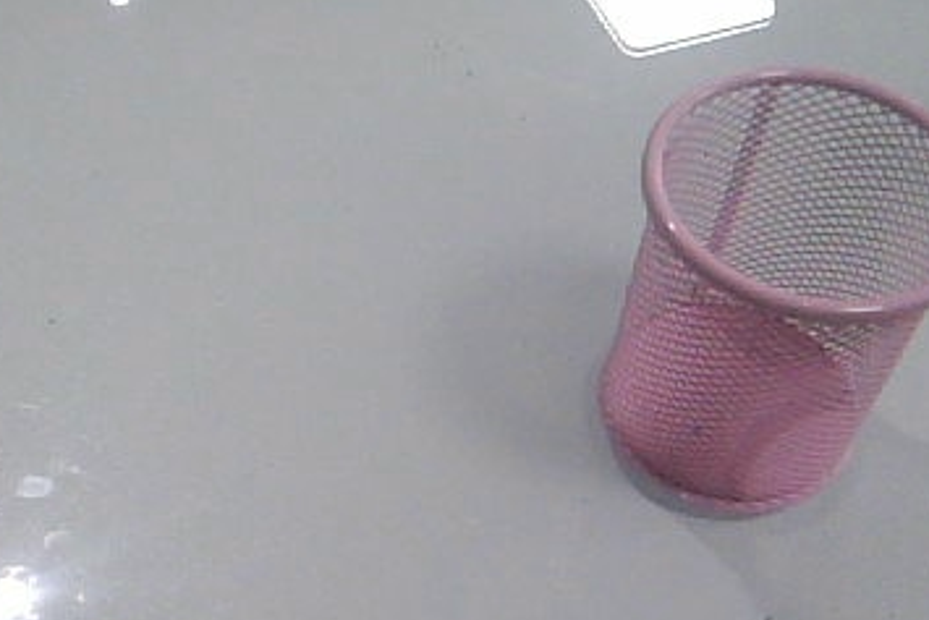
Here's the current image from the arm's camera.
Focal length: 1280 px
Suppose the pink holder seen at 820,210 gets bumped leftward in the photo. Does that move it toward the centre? yes
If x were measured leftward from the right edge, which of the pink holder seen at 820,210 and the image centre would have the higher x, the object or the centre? the centre
